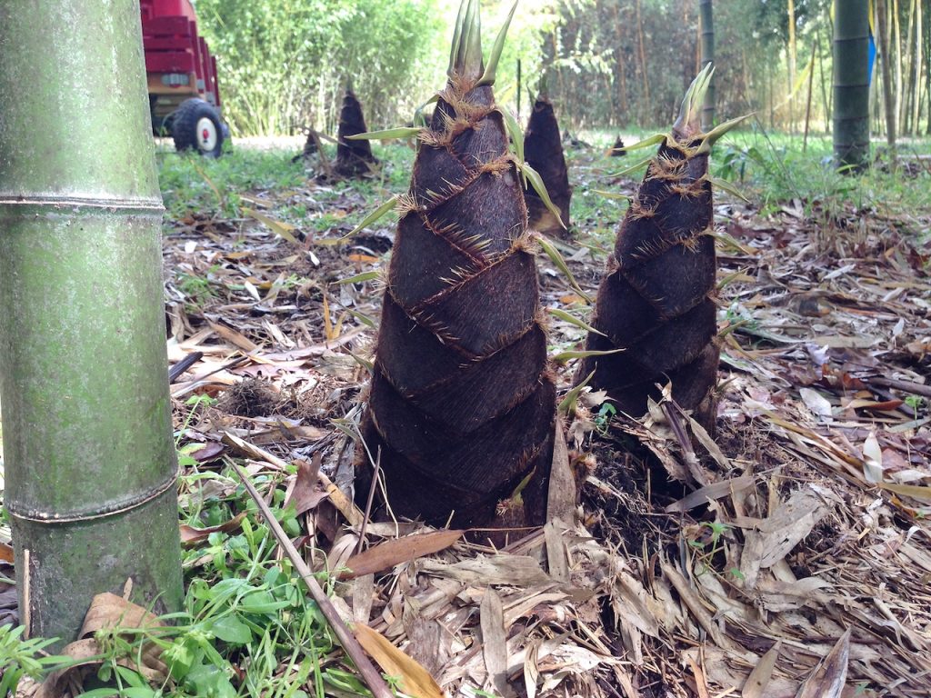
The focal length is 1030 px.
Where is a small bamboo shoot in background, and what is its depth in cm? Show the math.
Location: (546, 167)
Edges: (541, 89), (552, 234)
Apparent span = √((552 − 541)² + (234 − 89)²) = 145 px
Real span ≈ 29.0 cm
Distance = focal length × real span / apparent span = 1030 × 29.0 / 145 = 206.0 cm
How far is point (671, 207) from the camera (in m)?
1.11
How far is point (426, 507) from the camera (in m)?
1.03
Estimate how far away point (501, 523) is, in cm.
103.7
